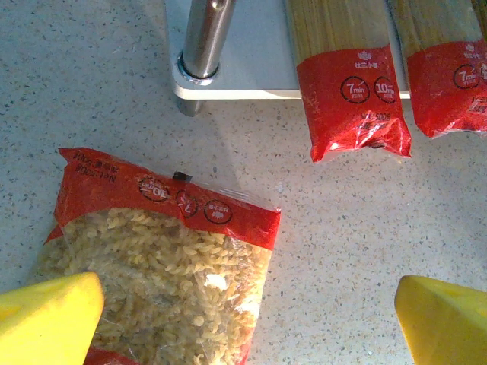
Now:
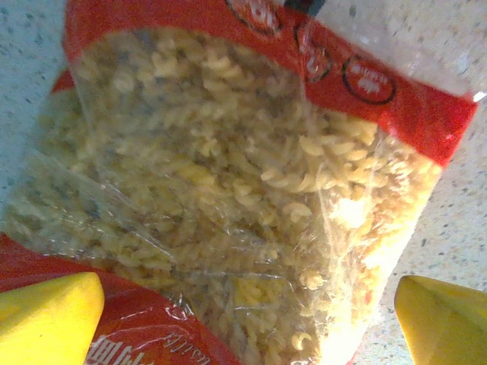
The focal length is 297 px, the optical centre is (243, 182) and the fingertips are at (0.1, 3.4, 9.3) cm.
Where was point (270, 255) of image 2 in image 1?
[176, 311]
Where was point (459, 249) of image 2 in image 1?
[304, 293]
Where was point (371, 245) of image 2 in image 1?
[237, 298]
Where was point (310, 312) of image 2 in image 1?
[201, 340]
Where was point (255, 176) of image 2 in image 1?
[162, 269]
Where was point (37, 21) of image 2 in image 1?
[30, 197]
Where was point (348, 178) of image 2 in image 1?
[213, 263]
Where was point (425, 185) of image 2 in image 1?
[262, 259]
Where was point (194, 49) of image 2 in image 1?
[127, 212]
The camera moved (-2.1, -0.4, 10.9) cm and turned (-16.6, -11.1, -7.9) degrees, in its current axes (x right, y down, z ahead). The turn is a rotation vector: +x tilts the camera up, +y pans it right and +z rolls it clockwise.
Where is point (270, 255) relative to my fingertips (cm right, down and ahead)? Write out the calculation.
In image 1: (176, 311)
Lens distortion: small
With the camera's turn undone = (176, 311) rotated by (16.6, 11.1, 7.9) degrees = (228, 210)
Disparity in y = 210 - 255 = -45 px
Pixels from centre = 210 - 182 = 28 px
Depth = (focal length * move down - pixels from centre * move ahead) / disparity = (297 * (-0.4) - 28 * 10.9) / (-45) = (-118.8 - 305.2) / (-45) = -424 / (-45) = 9.4 cm
Right of the camera = (x - centre x) * depth / focal length = (270 - 243) * 9.4 / 297 = 0.9 cm
Down from the camera = (y - centre y) * depth / focal length = (255 - 182) * 9.4 / 297 = 2.3 cm
From the fingertips = (right, down, depth) - fingertips = (0.9, 2.3, 9.4) - (0.1, 3.4, 9.3) = (0.8, -1.1, 0.1) cm
Would closing now pinch that exact spot? maybe
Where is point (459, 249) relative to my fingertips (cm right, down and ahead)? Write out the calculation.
In image 1: (304, 293)
Lens distortion: small
With the camera's turn undone = (304, 293) rotated by (16.6, 11.1, 7.9) degrees = (351, 217)
Disparity in x = 351 - 459 = -108 px
Pixels from centre = 351 - 243 = 108 px
Depth = (focal length * move right - pixels from centre * move ahead) / disparity = (297 * (-2.1) - 108 * 10.9) / (-108) = (-623.7 - 1177.2) / (-108) = -1800.9 / (-108) = 16.7 cm
Right of the camera: about 12.3 cm
Down from the camera: about 3.8 cm
From the fingertips = (right, down, depth) - fingertips = (12.3, 3.8, 16.7) - (0.1, 3.4, 9.3) = (12.2, 0.4, 7.4) cm
Would closing now pinch that exact spot? no
